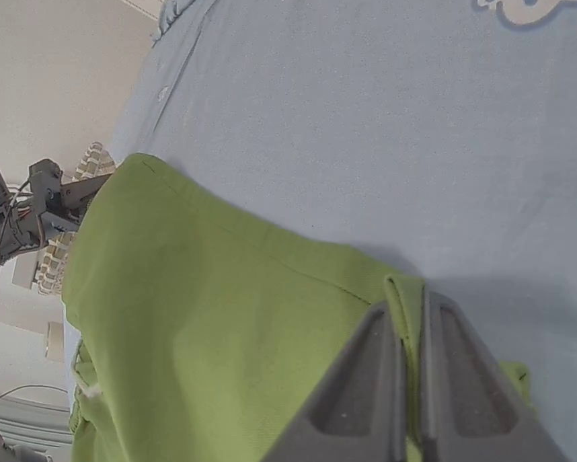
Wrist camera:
What's the depth to pixel (196, 235) in centimetres?

Roughly 22.8 centimeters from the viewpoint.

Is pixel (169, 204) nearer to the camera than pixel (378, 76), or the other way round?

That's pixel (378, 76).

Identify whichever of pixel (270, 263) and pixel (291, 378) lies farther from the camera.

Farther: pixel (270, 263)

How far is pixel (331, 280) from where the picture was taken in centimetres?

12.9 centimeters, roughly.

Distance from pixel (331, 280) to pixel (378, 76) in centimetres?

Around 9.0 centimeters.

What distance separates pixel (387, 2) from the camera in centimetres?

About 14.8 centimeters from the camera.

